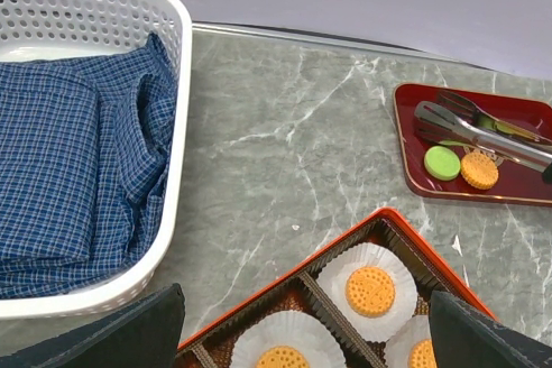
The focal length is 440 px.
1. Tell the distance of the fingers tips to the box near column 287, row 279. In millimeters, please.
222 millimeters
